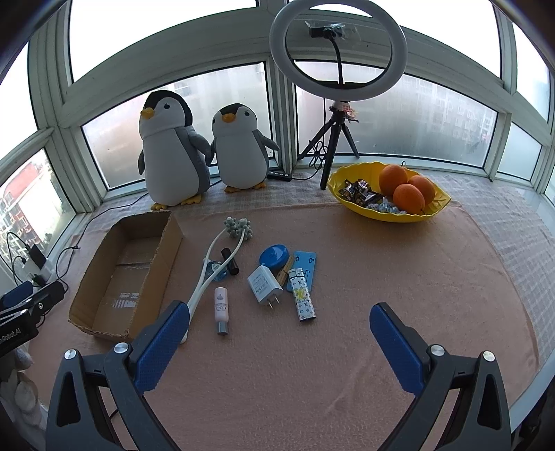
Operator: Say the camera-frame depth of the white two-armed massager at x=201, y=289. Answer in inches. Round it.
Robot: Around 12in.
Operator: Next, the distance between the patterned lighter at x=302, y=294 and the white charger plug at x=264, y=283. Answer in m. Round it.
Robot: Around 0.06m.
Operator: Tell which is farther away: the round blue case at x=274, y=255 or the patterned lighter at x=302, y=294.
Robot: The round blue case.
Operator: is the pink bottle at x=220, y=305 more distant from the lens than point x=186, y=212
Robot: No.
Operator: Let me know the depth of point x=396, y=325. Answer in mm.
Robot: Around 79mm.
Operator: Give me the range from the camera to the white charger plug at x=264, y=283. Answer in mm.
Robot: Around 295mm.
